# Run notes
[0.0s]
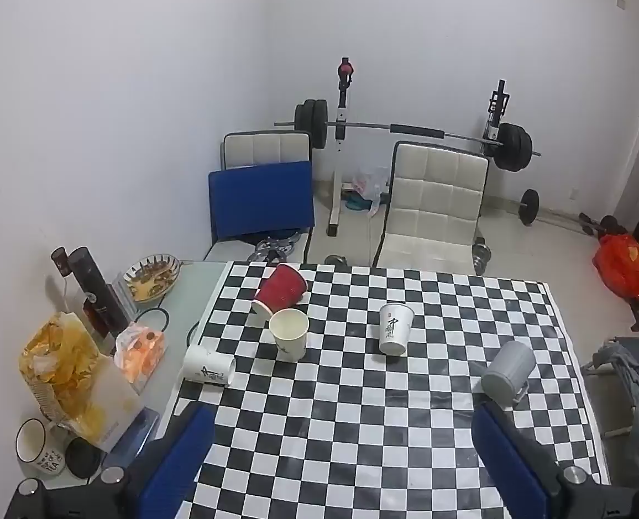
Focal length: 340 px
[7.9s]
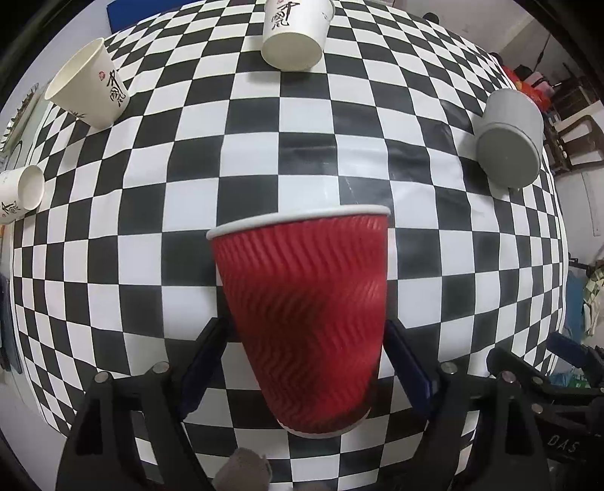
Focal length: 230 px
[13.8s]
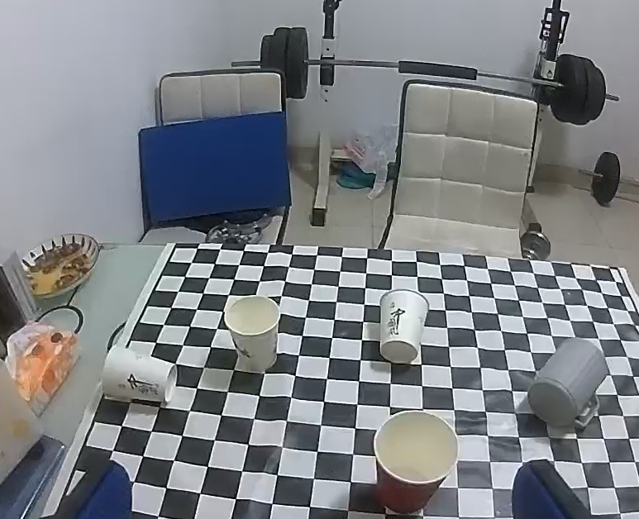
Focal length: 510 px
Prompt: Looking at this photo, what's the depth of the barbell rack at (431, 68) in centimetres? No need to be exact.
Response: 204cm.

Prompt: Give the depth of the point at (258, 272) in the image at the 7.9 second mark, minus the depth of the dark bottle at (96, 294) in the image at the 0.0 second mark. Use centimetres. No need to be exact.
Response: -50cm.

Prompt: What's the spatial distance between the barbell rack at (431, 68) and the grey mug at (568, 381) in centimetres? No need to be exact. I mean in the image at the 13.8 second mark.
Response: 177cm.

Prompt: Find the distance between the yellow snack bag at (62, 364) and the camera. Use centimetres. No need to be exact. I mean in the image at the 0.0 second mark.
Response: 37cm.

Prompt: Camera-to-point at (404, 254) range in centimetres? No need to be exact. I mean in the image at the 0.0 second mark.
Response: 138cm.

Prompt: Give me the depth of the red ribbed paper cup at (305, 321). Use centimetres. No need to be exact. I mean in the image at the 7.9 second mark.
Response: 8cm.

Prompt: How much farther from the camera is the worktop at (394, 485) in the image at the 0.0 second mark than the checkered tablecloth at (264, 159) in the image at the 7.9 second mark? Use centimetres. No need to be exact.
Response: 29cm.

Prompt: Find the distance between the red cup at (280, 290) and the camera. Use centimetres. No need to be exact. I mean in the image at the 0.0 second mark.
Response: 72cm.

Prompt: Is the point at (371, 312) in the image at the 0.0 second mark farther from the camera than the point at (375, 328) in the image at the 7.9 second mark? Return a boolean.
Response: True

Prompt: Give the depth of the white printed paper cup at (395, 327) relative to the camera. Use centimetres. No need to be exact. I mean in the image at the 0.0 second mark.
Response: 64cm.

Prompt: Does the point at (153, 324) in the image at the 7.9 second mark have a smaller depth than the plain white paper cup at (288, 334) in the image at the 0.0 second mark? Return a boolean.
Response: True

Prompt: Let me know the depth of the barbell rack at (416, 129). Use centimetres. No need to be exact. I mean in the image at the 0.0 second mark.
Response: 195cm.

